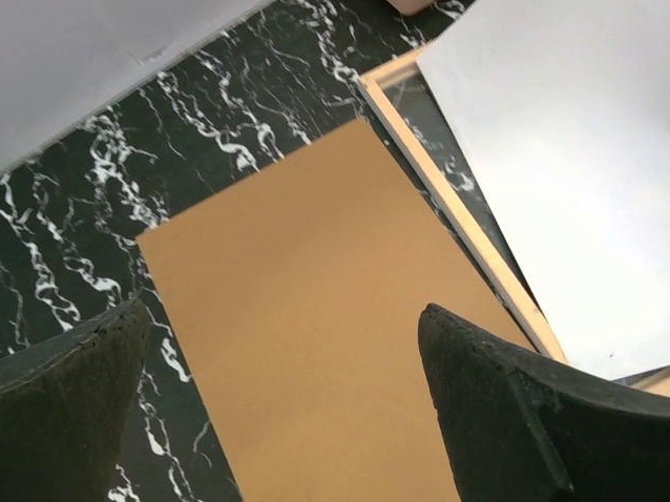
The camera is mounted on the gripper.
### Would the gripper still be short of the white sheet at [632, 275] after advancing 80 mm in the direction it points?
yes

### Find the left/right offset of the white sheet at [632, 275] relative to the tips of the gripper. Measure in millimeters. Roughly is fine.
right 331 mm

